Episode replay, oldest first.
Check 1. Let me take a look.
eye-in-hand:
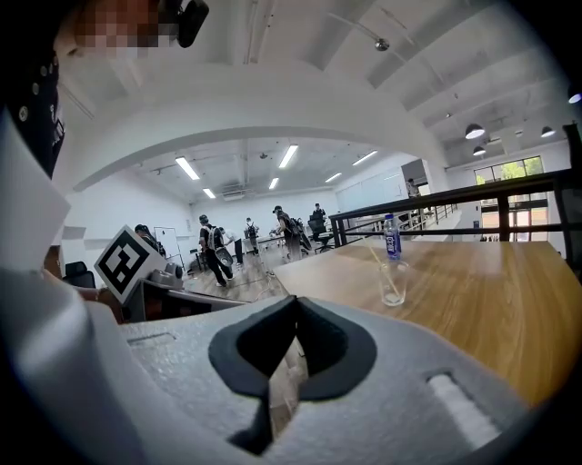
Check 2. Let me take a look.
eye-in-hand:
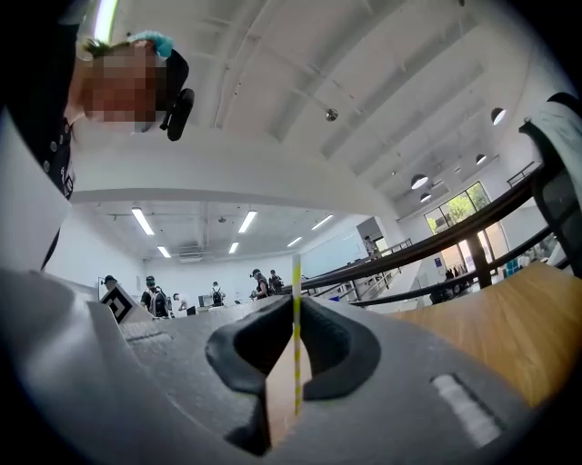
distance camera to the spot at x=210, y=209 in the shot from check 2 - 3.52 m
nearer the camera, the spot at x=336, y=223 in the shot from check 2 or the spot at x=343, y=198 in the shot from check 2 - the spot at x=343, y=198 in the shot from check 2
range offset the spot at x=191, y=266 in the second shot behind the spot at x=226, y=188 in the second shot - 3.08 m
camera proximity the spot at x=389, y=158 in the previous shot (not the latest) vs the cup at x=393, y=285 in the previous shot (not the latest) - the cup at x=393, y=285 in the previous shot (not the latest)
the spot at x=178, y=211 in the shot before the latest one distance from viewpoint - 4.25 m
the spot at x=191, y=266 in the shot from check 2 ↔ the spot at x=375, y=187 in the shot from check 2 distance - 7.50 m
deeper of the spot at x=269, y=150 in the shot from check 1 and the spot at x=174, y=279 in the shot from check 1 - the spot at x=269, y=150 in the shot from check 1
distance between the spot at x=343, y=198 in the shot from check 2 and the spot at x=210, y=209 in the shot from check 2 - 3.51 m
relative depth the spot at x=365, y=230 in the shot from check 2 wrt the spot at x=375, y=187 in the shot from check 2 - 0.71 m
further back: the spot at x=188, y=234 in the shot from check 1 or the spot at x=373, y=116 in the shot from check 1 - the spot at x=188, y=234 in the shot from check 1
